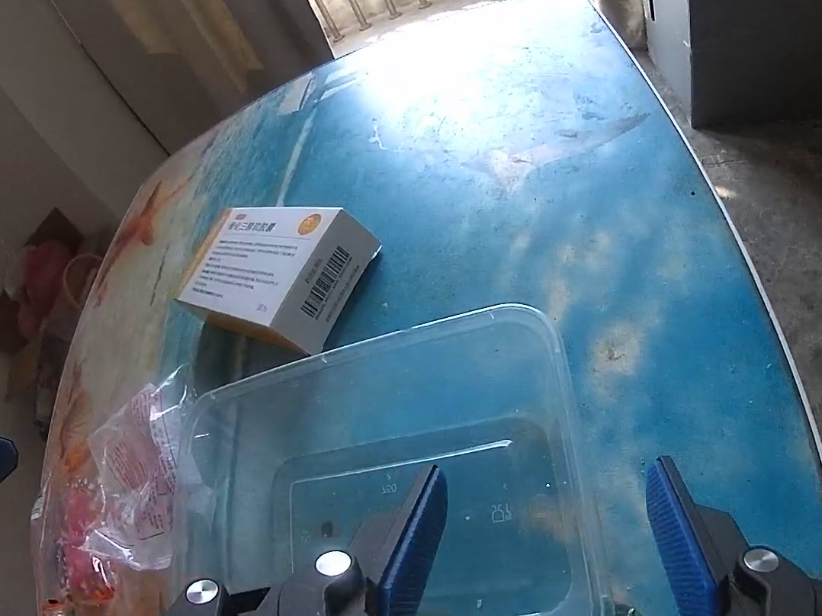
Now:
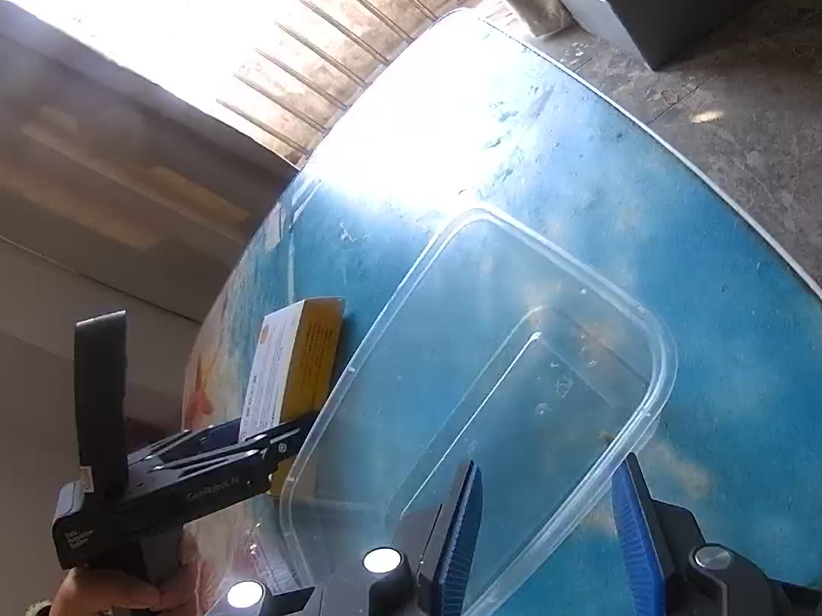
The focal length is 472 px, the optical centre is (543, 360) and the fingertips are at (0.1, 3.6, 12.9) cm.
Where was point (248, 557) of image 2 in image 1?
[140, 420]
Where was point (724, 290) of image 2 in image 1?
[733, 372]
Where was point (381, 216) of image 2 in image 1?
[423, 140]
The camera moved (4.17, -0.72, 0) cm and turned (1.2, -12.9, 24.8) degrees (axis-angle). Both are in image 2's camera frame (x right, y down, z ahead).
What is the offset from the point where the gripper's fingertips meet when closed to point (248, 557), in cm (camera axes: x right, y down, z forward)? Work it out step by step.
In image 1: (140, 420)
Lens distortion: too large to triangulate
Estimated depth ~ 23.7 cm
Right of the camera ~ -18.8 cm
Down from the camera ~ 12.6 cm
Offset = (right, down, depth) - fingertips = (-18.8, 12.6, 23.7) - (0.1, 3.6, 12.9) = (-18.9, 9.0, 10.8) cm
Would closing now pinch that exact spot? no
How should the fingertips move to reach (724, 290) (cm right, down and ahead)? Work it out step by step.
In image 1: (733, 372)
Lens distortion: small
With the camera's turn undone = (733, 372) rotated by (-1.2, 12.9, -24.8) degrees = (855, 268)
Shift in x = 855 - 724 = 131 px
Pixels from centre = 855 - 543 = 312 px
Depth = (focal length * move right - pixels from centre * move ahead) / shift = (472 * 4.17 - 312 * 0) / 131 = (1968.24 - 0) / 131 = 1968.24 / 131 = 15.0 cm
Right of the camera ~ 6.1 cm
Down from the camera ~ -2.3 cm
Offset = (right, down, depth) - fingertips = (6.1, -2.3, 15.0) - (0.1, 3.6, 12.9) = (6.0, -5.9, 2.1) cm
Would closing now pinch that exact spot? no
